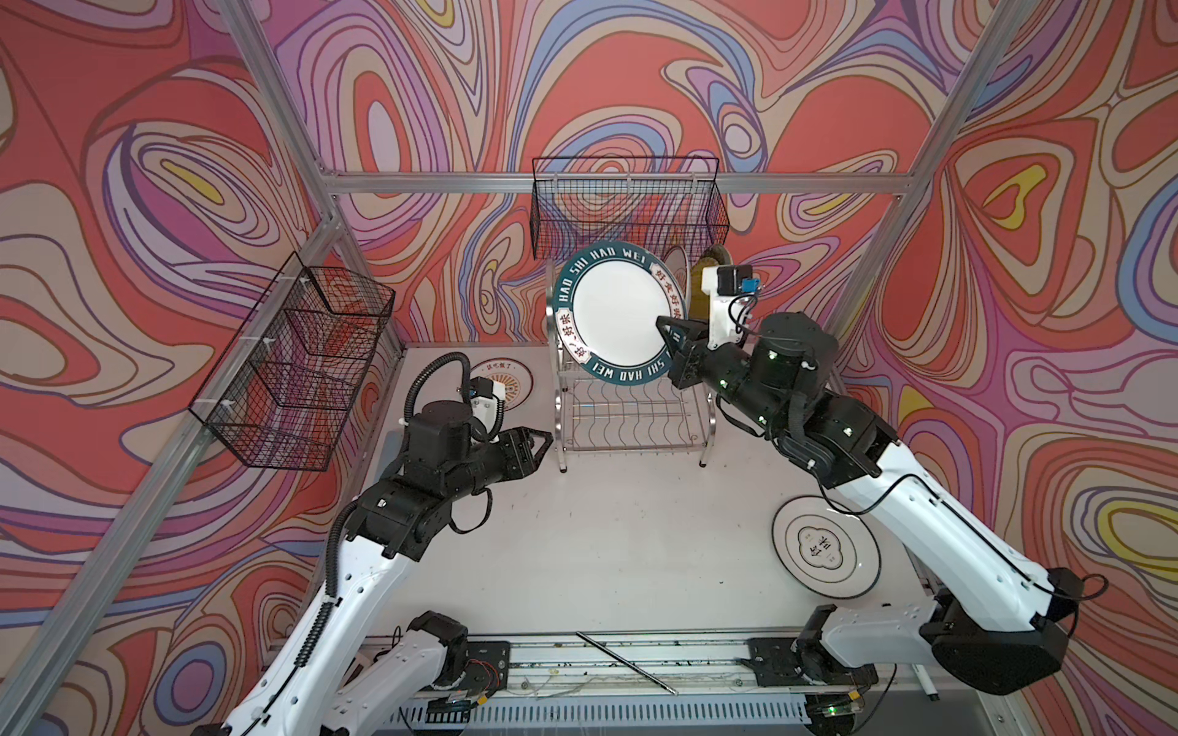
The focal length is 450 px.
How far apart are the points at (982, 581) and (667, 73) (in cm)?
85.9
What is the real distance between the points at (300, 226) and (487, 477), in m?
0.676
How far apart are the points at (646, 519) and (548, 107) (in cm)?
81.6
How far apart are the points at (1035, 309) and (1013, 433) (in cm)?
19.4
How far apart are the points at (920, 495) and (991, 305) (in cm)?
54.9
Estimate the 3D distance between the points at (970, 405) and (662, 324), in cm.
62.1
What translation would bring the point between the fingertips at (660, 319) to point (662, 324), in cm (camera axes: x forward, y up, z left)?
-1.0, -0.8, -0.2
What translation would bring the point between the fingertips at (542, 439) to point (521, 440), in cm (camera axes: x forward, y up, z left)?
-8.0, 0.8, 1.9
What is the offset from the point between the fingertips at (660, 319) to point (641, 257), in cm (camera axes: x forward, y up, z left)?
-3.4, 7.2, 2.9
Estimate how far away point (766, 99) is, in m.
0.826
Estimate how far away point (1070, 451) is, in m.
0.631
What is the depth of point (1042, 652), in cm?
36.6
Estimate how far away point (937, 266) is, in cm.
86.3
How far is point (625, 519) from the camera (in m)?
0.921
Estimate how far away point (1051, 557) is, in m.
0.655
